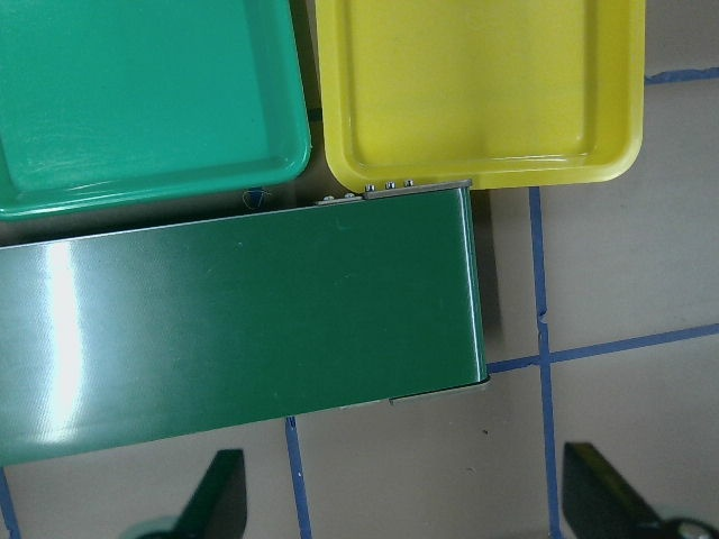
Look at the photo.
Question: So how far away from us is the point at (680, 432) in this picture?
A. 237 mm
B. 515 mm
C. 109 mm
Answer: B

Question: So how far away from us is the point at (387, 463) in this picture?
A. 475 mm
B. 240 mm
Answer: A

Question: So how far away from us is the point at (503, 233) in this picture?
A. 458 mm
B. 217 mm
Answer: A

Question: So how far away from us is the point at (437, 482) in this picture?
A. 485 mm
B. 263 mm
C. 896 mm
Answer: A

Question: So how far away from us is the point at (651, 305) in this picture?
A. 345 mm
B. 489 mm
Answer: B

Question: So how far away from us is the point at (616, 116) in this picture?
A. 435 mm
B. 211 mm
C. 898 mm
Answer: A

